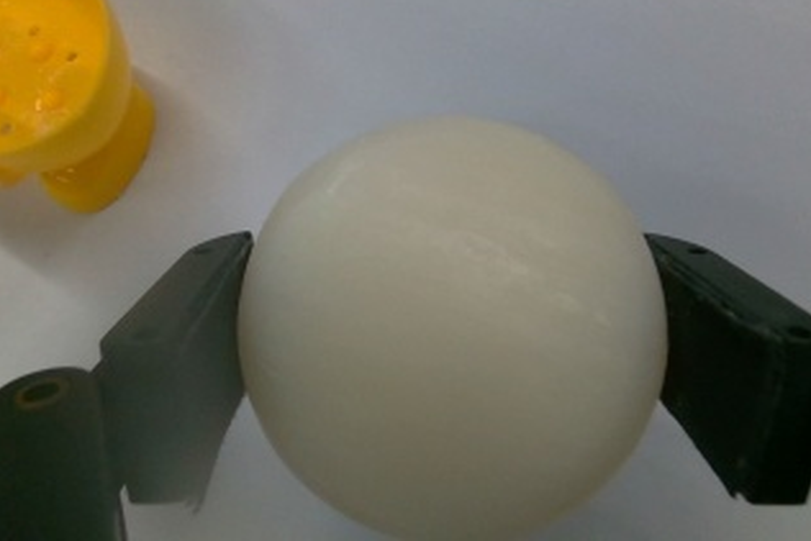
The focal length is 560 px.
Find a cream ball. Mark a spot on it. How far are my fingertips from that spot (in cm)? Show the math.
Where the fingertips would meet: pixel (438, 265), depth: about 11.2 cm
Cream ball: pixel (452, 324), depth: about 6.9 cm
Forward = object depth - fingertip depth = 6.9 - 11.2 = -4.3 cm
Right of the fingertips: about -0.2 cm
Down from the fingertips: about 0.5 cm
Distance = sqrt(forward^2 + right^2 + down^2) = sqrt((-4.3)^2 + (-0.2)^2 + 0.5^2) = 4.3 cm
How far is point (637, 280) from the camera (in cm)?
7.4
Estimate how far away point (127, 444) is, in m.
0.067
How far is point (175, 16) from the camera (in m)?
0.218
